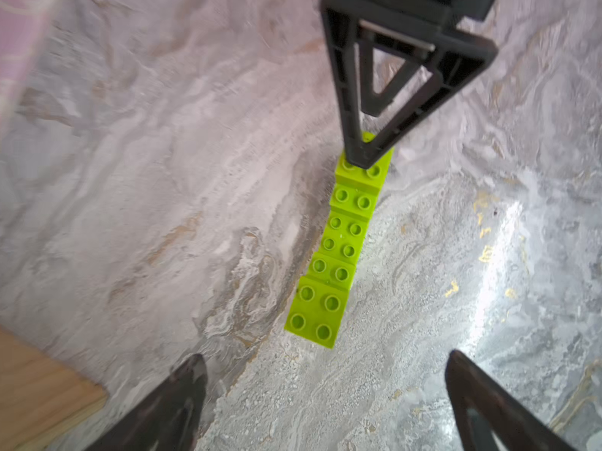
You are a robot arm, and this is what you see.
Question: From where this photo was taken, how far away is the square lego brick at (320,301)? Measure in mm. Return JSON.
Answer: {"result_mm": 159}

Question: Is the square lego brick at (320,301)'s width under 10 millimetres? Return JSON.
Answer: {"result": false}

